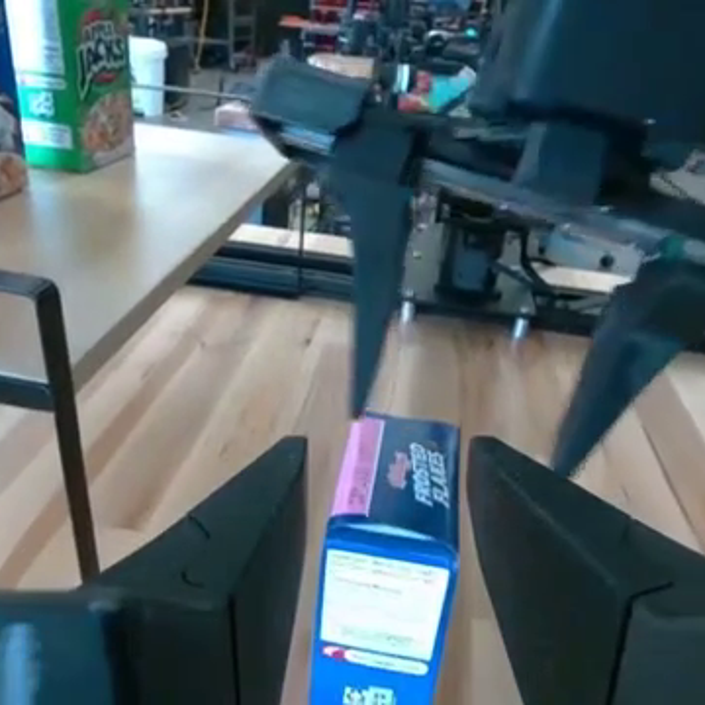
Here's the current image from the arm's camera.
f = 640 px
- Measuring x from the photo's centre, increasing to the left, is the green cereal box seen at (71, 32)'s horizontal error positive or negative?
- Positive
- If the camera were level and pointing due south, would the green cereal box seen at (71, 32) be toward the west or east?
- East
